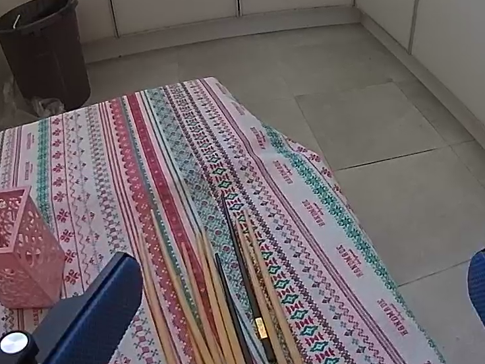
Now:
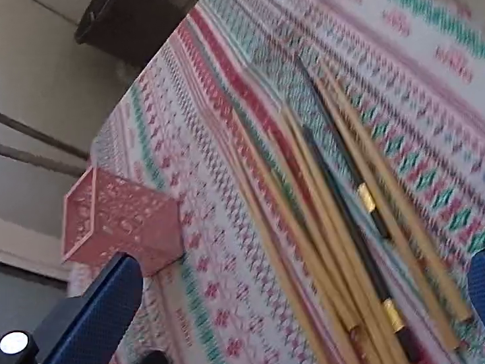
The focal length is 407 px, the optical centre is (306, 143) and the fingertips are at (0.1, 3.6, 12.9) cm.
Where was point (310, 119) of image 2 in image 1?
[222, 251]
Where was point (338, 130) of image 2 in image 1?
[246, 271]
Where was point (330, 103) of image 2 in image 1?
[244, 247]
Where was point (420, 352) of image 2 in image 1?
out of view
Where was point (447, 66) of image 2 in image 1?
[344, 260]
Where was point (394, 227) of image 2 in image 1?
[279, 354]
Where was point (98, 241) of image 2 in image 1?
[5, 257]
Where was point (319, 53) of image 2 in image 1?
[244, 204]
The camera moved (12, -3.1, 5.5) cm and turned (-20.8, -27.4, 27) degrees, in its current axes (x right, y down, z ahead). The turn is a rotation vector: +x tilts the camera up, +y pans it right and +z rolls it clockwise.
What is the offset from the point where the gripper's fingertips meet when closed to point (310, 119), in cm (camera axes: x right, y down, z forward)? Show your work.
Same point in image 1: (222, 251)
Lens distortion: small
With the camera's turn undone = (222, 251) rotated by (20.8, 27.4, -27) degrees = (439, 84)
Parallax in x = 439 - 310 = 129 px
Pixels from centre = 439 - 306 = 133 px
Depth = (focal length * move right - pixels from centre * move ahead) / parallax = (407 * 12 - 133 * 5.5) / 129 = (4884 - 731.5) / 129 = 4152.5 / 129 = 32.2 cm
Right of the camera = (x - centre x) * depth / focal length = (310 - 306) * 32.2 / 407 = 0.3 cm
Down from the camera = (y - centre y) * depth / focal length = (119 - 143) * 32.2 / 407 = -1.9 cm
Offset = (right, down, depth) - fingertips = (0.3, -1.9, 32.2) - (0.1, 3.6, 12.9) = (0.2, -5.5, 19.3) cm
Would closing now pinch that exact spot? no
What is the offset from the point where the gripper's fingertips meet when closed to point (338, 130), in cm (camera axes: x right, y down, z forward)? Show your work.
Same point in image 1: (246, 271)
Lens distortion: small
With the camera's turn undone = (246, 271) rotated by (20.8, 27.4, -27) degrees = (472, 91)
Parallax in x = 472 - 338 = 134 px
Pixels from centre = 472 - 306 = 166 px
Depth = (focal length * move right - pixels from centre * move ahead) / parallax = (407 * 12 - 166 * 5.5) / 134 = (4884 - 913) / 134 = 3971 / 134 = 29.6 cm
Right of the camera = (x - centre x) * depth / focal length = (338 - 306) * 29.6 / 407 = 2.3 cm
Down from the camera = (y - centre y) * depth / focal length = (130 - 143) * 29.6 / 407 = -0.9 cm
Offset = (right, down, depth) - fingertips = (2.3, -0.9, 29.6) - (0.1, 3.6, 12.9) = (2.2, -4.5, 16.7) cm
Would closing now pinch that exact spot? no
